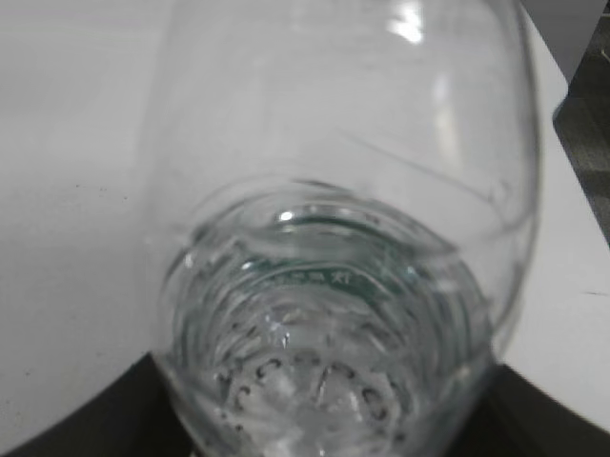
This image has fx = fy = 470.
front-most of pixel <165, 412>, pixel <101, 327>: Pixel <165, 412>.
